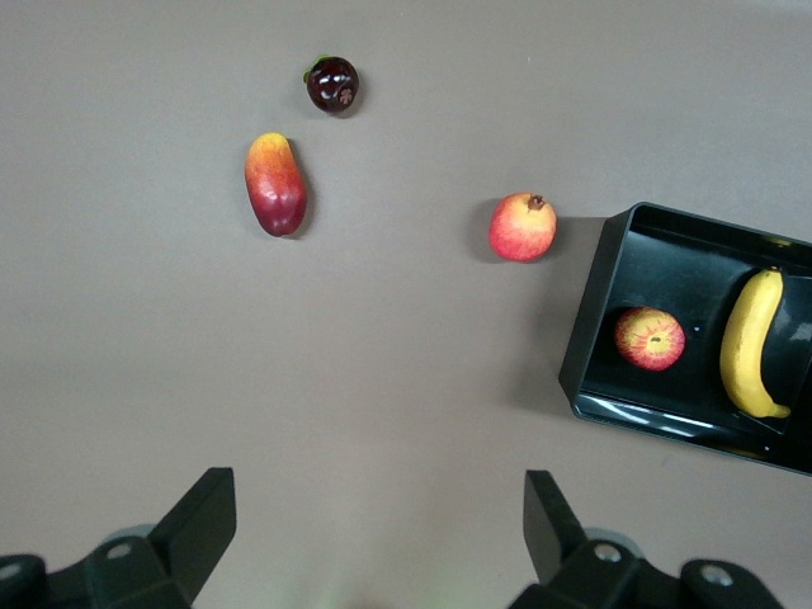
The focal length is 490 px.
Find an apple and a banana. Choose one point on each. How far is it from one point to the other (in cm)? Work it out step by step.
Apple: pixel (523, 221), depth ≈ 54.4 cm
Banana: pixel (759, 298), depth ≈ 58.2 cm
Offset in the image plane ≈ 30.4 cm
Depth offset = 58.2 − 54.4 = 3.8 cm
Total distance = √(offset in the image plane² + depth offset²) = √(30.4² + 3.8²) = 30.6 cm
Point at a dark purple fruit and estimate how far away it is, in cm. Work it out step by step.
Position in the image: (334, 83)
Opposite edges: (315, 106), (349, 63)
Span in pixels = √((349 − 315)² + (106 − 63)²) = 55 px
Actual span ≈ 6.1 cm
Depth = focal length × actual span / span in pixels = 490 × 6.1 / 55 = 54.3 cm
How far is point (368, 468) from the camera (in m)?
0.671
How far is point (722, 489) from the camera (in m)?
0.653
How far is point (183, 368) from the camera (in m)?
0.664
